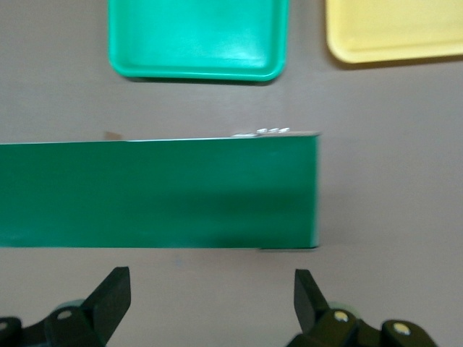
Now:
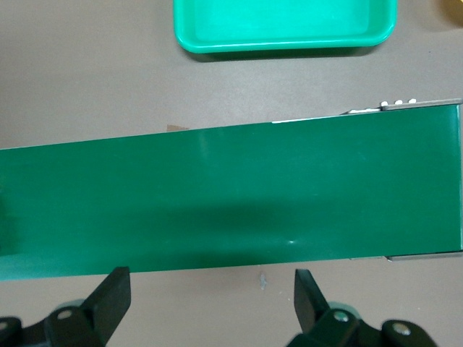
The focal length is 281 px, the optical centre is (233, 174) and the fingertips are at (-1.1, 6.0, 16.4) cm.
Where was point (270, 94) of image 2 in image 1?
[187, 111]
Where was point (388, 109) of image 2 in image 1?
[262, 136]
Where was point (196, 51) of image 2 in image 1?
[128, 75]
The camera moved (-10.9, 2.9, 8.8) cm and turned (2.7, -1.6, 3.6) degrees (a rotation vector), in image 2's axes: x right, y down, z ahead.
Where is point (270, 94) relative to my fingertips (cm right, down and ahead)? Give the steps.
Match in image 1: (187, 111)
Lens distortion: small
Without the rotation = (187, 111) rotated by (-2.7, 1.6, -3.6) degrees = (192, 128)
Parallax in x = 192 - 270 = -78 px
Pixels from centre = 192 - 233 = -41 px
Depth = (focal length × move right - pixels from centre × move ahead) / parallax = (281 × (-10.9) - (-41) × 8.8) / (-78) = (-3062.9 - (-360.8)) / (-78) = -2702.1 / (-78) = 34.6 cm
Right of the camera = (x - centre x) × depth / focal length = (270 - 233) × 34.6 / 281 = 4.6 cm
Down from the camera = (y - centre y) × depth / focal length = (94 - 174) × 34.6 / 281 = -9.9 cm
From the fingertips = (right, down, depth) - fingertips = (4.6, -9.9, 34.6) - (-1.1, 6.0, 16.4) = (5.7, -15.9, 18.2) cm
Between the fingers? no
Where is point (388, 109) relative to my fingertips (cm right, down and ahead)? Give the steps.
Match in image 1: (262, 136)
Lens distortion: small
Without the rotation = (262, 136) rotated by (-2.7, 1.6, -3.6) degrees = (268, 147)
Parallax in x = 268 - 388 = -120 px
Pixels from centre = 268 - 233 = 35 px
Depth = (focal length × move right - pixels from centre × move ahead) / parallax = (281 × (-10.9) - 35 × 8.8) / (-120) = (-3062.9 - 308) / (-120) = -3370.9 / (-120) = 28.1 cm
Right of the camera ≈ 15.7 cm
Down from the camera ≈ -6.6 cm
From the fingertips = (right, down, depth) - fingertips = (15.7, -6.6, 28.1) - (-1.1, 6.0, 16.4) = (16.8, -12.6, 11.7) cm
Between the fingers? no
